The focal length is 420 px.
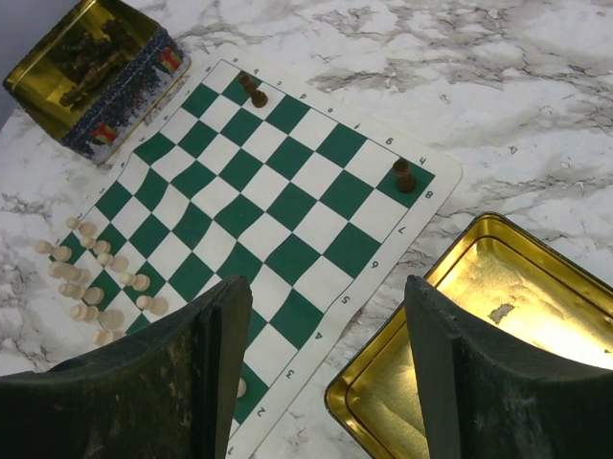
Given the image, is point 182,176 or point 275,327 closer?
point 275,327

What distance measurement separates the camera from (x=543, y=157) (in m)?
0.317

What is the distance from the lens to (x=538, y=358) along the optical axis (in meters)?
0.071

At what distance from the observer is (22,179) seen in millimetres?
545

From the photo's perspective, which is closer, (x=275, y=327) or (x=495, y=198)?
(x=495, y=198)

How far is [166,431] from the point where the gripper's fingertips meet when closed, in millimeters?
78

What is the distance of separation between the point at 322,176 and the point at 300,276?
0.096 meters

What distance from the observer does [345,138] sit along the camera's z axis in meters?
0.390

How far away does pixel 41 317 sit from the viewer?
17.71 inches

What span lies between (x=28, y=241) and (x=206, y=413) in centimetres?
49.5

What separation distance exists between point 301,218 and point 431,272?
14.4 cm

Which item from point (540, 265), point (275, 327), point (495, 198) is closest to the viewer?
point (540, 265)

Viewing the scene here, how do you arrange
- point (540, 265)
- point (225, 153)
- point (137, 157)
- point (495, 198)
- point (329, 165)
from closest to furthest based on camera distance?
point (540, 265)
point (495, 198)
point (329, 165)
point (225, 153)
point (137, 157)

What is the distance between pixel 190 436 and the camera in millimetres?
93

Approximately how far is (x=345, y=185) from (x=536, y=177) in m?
0.158

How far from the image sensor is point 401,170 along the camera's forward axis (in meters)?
0.331

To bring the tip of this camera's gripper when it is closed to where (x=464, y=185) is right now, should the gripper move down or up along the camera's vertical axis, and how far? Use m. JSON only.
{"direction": "up", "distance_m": 0.056}

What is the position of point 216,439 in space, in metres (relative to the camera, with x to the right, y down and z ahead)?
(-0.023, 0.055, 0.110)

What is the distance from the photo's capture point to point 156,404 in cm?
7.7

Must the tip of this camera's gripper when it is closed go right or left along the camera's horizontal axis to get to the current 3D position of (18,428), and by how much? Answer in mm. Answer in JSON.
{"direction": "left", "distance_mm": 40}

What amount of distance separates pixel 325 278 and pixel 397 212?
0.268ft

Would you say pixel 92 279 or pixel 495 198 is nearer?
pixel 495 198

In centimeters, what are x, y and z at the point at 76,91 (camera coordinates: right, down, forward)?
(-28.5, -17.2, 53.9)

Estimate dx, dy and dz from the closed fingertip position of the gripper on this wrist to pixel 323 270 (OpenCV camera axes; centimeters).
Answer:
(0.8, 1.5, 20.2)

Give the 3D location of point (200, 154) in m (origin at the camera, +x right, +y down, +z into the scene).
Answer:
(-0.110, -0.079, 0.449)

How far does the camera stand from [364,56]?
16.47 inches

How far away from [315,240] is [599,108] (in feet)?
0.839
